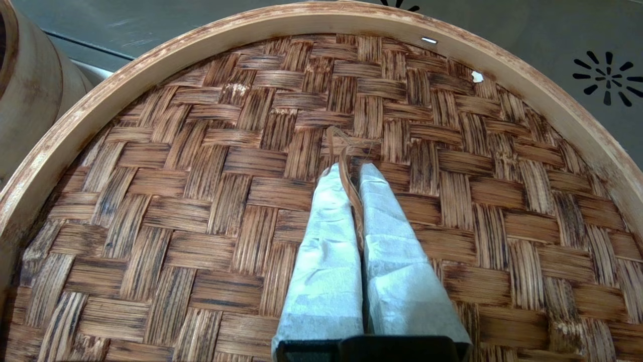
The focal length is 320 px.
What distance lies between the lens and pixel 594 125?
0.457 ft

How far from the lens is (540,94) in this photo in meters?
0.147

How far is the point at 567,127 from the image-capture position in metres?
0.144

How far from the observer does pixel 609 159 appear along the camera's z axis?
0.442ft
